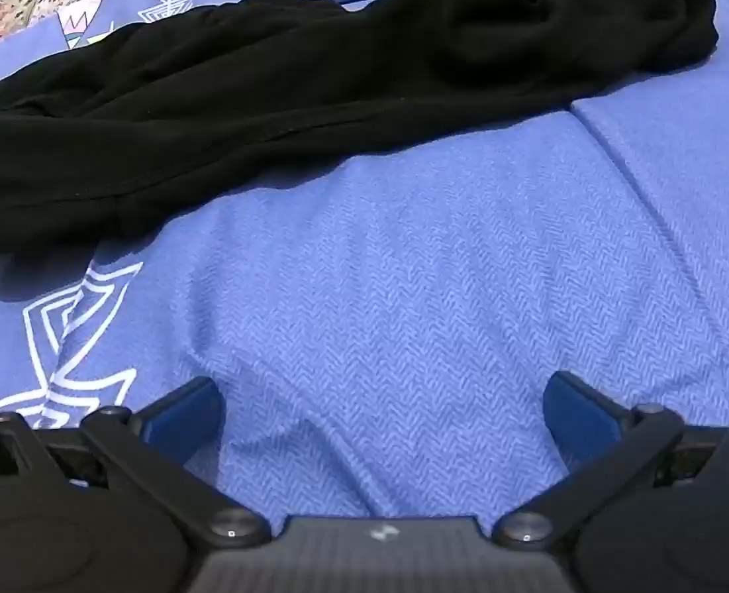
Estimate depth: the blue bedsheet near column 426, row 302.
=> It's roughly 164 millimetres from the lens.
Judging from the image, how far is the blue bedsheet near column 426, row 302 from the pants near column 320, row 97?
=> Roughly 140 millimetres.
Please compare point column 51, row 170 and the pants near column 320, row 97 and say which is nearer to the camera.
=> Going with point column 51, row 170.
How far away from the viewer does point column 207, row 162 sit?
=> Point column 207, row 162 sits about 217 millimetres away.
